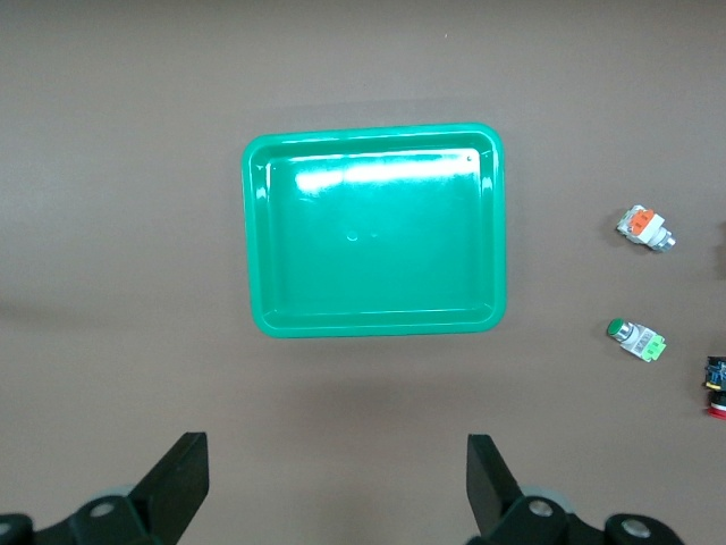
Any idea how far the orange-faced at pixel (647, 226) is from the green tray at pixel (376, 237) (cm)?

34.2

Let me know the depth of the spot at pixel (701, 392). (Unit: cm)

58.6

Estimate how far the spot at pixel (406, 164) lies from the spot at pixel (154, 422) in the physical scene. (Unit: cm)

51.6

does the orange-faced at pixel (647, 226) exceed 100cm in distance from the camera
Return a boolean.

false

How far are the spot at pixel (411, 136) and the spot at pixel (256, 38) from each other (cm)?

24.3

